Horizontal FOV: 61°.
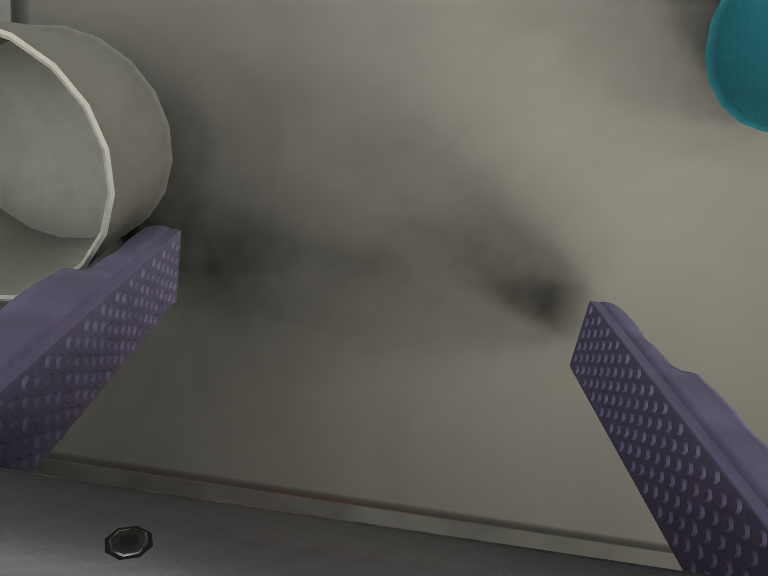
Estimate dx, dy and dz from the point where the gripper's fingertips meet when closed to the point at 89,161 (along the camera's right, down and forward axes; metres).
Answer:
(-0.094, -0.045, 0.003)

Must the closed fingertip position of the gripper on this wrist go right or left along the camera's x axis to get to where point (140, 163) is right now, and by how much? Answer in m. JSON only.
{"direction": "left", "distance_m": 0.068}

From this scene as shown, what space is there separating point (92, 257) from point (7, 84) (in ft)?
0.246

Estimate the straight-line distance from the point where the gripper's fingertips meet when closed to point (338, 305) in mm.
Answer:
27

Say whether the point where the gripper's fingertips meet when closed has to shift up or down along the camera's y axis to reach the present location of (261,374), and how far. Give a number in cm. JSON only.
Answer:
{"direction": "down", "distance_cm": 2.8}

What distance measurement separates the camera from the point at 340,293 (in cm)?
22.8

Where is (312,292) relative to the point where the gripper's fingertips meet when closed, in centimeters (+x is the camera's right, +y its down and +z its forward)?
(-2.4, -0.2, 2.0)

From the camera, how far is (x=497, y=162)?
21.2 cm

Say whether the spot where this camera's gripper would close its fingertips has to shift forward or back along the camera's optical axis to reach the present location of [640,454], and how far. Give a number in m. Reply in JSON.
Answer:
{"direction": "back", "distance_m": 0.051}

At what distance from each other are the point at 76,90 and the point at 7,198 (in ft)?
0.260

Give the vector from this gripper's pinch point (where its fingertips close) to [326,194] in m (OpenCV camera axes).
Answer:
(-0.018, -0.035, 0.008)

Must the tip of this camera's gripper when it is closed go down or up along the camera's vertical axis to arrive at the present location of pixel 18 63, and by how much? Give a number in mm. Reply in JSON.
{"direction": "up", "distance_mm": 73}

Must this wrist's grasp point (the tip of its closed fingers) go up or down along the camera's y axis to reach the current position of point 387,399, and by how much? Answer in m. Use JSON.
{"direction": "down", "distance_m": 0.038}

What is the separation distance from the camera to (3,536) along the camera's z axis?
66 mm

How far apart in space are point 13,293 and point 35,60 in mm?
75

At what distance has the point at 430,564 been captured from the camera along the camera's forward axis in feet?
0.239

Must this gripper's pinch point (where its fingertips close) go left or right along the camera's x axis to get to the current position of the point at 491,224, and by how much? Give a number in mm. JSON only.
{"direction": "right", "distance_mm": 37}

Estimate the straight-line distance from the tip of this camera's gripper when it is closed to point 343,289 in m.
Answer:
0.024

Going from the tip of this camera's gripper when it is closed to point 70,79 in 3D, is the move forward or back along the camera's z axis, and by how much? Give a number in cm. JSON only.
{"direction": "back", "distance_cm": 5.1}

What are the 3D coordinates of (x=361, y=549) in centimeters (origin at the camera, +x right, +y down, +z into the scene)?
(-0.3, 2.9, 7.3)
